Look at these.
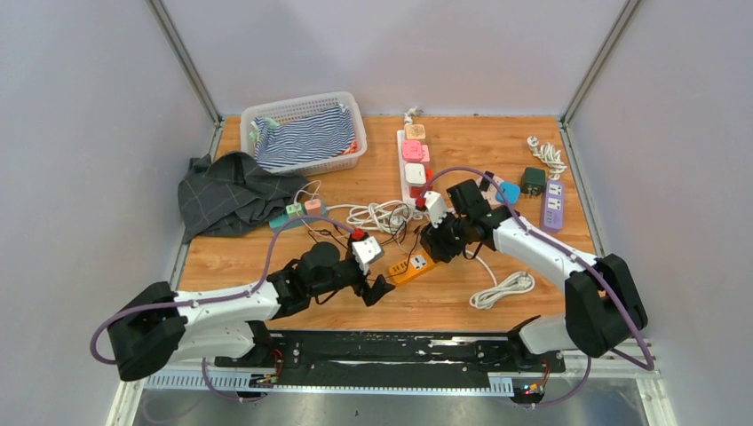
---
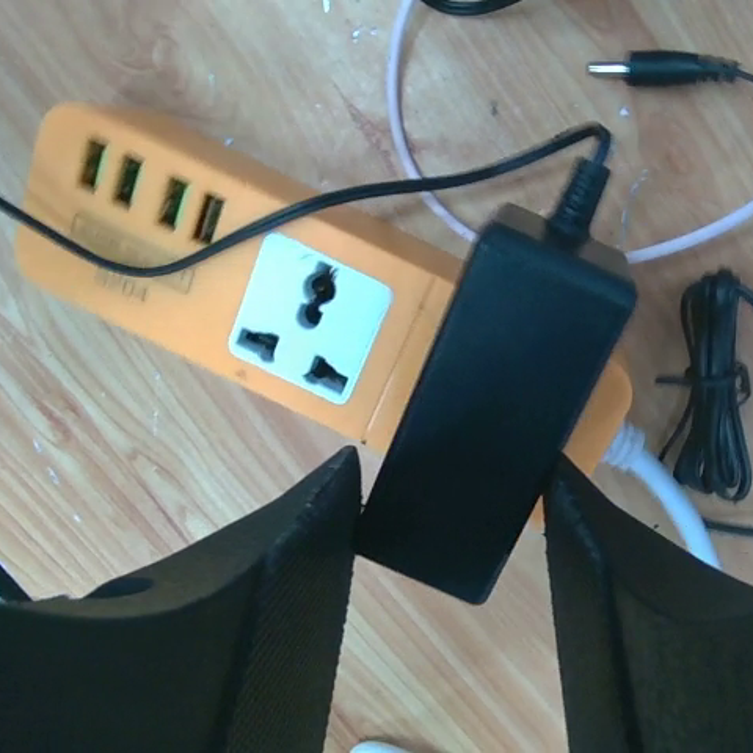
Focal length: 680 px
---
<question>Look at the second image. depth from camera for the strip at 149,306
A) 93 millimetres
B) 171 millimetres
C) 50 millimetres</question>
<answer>B)</answer>
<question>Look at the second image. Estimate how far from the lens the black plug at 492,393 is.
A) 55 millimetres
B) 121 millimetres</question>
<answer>B)</answer>
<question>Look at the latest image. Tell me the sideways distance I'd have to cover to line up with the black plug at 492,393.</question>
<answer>9 millimetres to the right</answer>
